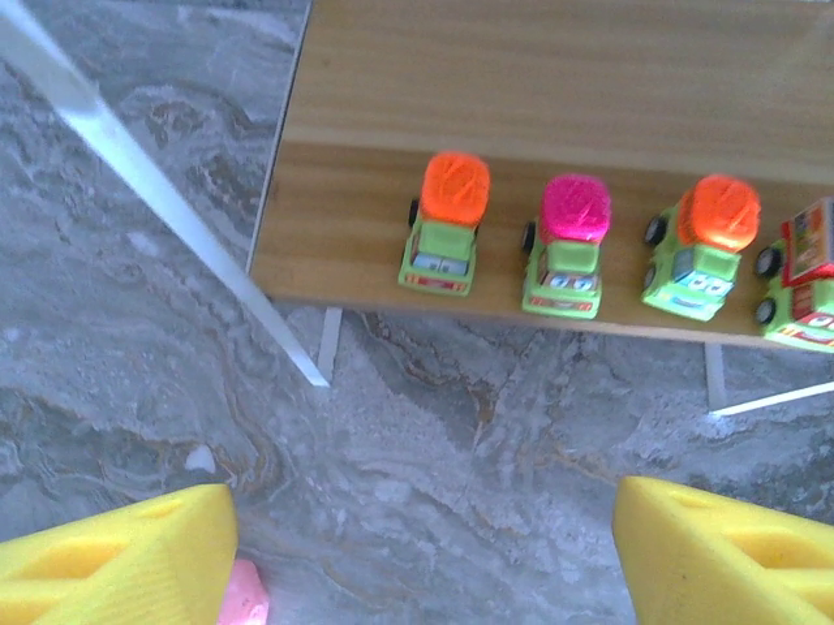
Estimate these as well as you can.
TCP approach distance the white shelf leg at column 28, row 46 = 3.2 cm
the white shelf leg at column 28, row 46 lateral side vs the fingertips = Left
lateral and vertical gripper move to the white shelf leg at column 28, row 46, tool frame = Left: 7.0 cm and up: 7.7 cm
